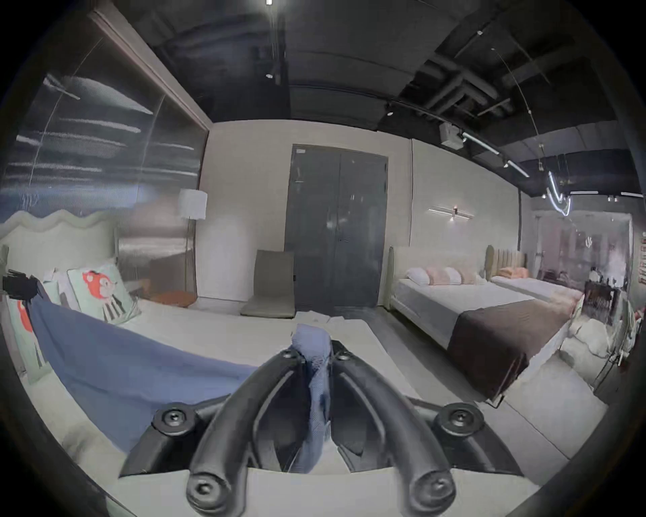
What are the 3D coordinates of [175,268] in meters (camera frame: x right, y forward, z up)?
(-1.885, 1.979, -0.108)

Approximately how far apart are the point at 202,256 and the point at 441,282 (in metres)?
3.380

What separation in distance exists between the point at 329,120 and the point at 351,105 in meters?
0.486

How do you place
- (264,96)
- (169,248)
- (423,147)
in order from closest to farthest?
(169,248) → (264,96) → (423,147)

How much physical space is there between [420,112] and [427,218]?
199.3 cm

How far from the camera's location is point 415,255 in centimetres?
262.6

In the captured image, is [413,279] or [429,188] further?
[429,188]

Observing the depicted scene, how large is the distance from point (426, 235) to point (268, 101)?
10.982 ft

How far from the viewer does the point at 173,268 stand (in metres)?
1.942

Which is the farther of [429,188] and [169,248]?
[429,188]

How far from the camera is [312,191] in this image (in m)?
2.574

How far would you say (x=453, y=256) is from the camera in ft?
8.909

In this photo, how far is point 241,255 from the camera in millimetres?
2530

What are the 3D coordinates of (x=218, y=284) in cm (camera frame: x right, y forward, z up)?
(-151.6, 251.6, -35.9)

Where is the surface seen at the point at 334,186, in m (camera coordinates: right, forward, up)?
(0.162, 2.599, 1.039)

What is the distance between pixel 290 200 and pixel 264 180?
18.36 inches

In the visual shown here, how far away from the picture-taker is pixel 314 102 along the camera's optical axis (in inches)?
78.40

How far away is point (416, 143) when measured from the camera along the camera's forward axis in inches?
102.78

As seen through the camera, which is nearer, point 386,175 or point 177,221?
point 177,221

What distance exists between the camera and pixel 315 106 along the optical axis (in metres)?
2.086

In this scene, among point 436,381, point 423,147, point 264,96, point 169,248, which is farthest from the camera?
point 423,147

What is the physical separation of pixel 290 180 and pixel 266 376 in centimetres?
273.9

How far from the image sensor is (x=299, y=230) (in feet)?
8.595
